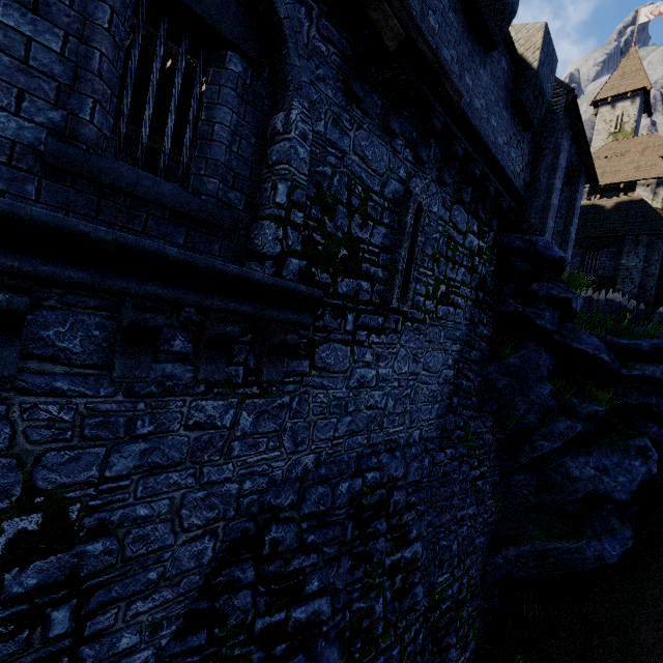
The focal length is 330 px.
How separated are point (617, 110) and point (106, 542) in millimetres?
44962

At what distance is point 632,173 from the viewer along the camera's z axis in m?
24.2

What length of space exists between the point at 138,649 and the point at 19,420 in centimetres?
323

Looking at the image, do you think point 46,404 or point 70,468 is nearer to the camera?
point 46,404

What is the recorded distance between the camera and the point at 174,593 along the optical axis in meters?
4.21

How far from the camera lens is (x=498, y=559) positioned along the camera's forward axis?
10320mm

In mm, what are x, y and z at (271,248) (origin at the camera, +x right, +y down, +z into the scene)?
(-780, -1092, 4340)

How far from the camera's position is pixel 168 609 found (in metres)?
4.18

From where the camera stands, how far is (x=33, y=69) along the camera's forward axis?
298 centimetres

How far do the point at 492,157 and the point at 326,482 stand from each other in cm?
819

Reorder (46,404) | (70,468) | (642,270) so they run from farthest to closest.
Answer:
(642,270) → (70,468) → (46,404)

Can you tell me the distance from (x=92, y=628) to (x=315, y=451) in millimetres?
3320

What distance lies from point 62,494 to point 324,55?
6225mm

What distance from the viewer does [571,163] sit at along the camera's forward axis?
14.0 metres

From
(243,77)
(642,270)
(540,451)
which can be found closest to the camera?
(243,77)

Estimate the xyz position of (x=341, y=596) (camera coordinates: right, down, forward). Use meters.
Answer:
(0.17, 4.66, 5.83)

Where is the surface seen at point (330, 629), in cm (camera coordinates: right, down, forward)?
(-1, 507, 564)

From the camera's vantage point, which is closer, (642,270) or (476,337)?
(476,337)

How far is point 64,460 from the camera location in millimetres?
3215

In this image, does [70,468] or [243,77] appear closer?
[70,468]

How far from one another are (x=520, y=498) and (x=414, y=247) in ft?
32.2

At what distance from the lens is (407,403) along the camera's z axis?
7594 millimetres

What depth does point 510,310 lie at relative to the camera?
33.5 feet
